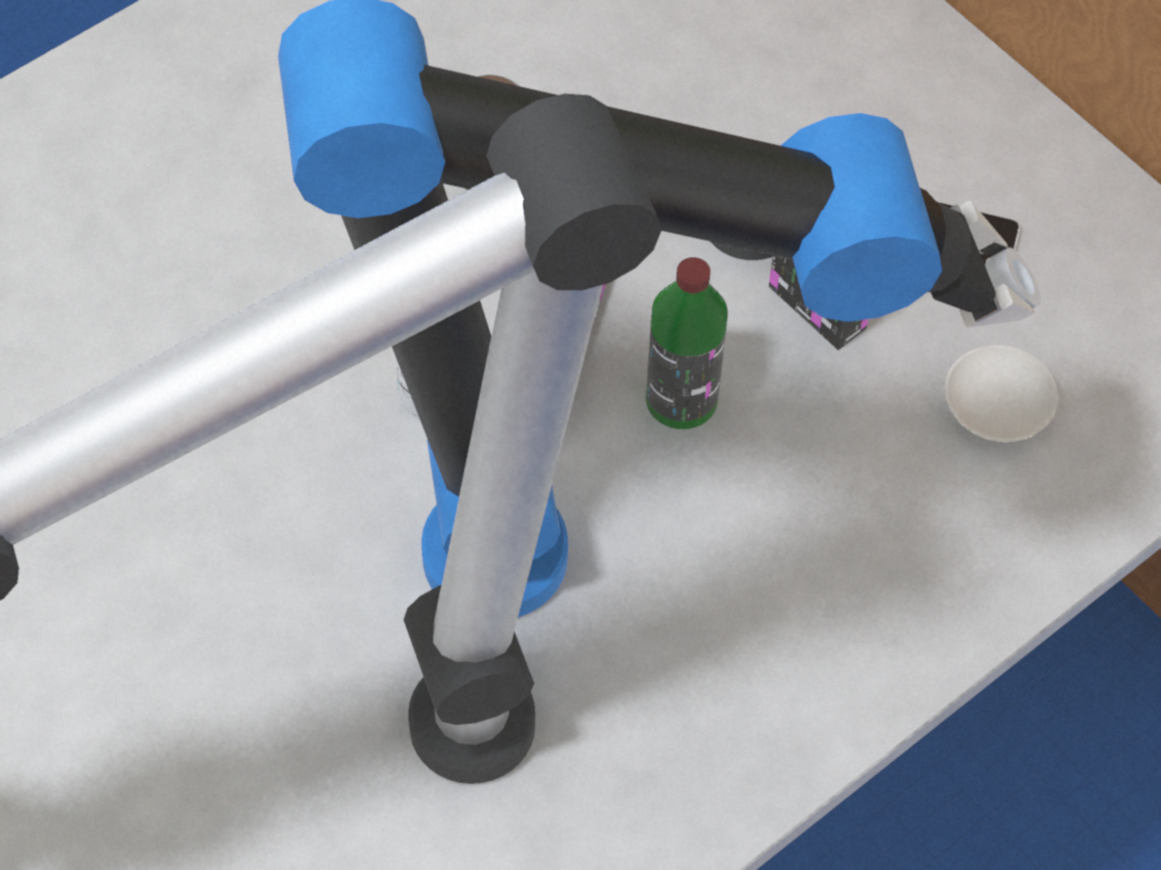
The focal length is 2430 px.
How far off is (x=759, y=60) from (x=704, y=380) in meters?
0.463

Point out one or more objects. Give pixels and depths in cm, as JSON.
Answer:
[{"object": "bottle", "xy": [686, 348], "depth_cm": 218.4}]

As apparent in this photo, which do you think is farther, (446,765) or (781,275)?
(781,275)

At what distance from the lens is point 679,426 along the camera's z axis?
2298 mm

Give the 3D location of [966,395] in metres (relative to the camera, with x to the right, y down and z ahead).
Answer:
(0.368, -0.037, 2.320)

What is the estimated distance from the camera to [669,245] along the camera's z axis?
95.04 inches

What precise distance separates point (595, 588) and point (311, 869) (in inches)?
14.34

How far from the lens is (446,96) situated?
1.633 metres

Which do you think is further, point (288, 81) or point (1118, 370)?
point (1118, 370)

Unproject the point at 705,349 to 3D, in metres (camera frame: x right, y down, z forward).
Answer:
(0.113, -0.077, 2.191)

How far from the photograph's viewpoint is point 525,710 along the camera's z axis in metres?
2.108

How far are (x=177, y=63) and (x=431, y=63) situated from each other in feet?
0.866

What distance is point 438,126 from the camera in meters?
1.629

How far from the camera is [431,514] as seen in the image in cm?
221.1

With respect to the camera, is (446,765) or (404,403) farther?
(404,403)

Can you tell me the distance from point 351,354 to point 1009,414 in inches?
37.90

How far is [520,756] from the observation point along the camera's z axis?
210.6 centimetres

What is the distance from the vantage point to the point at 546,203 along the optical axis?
1480 millimetres
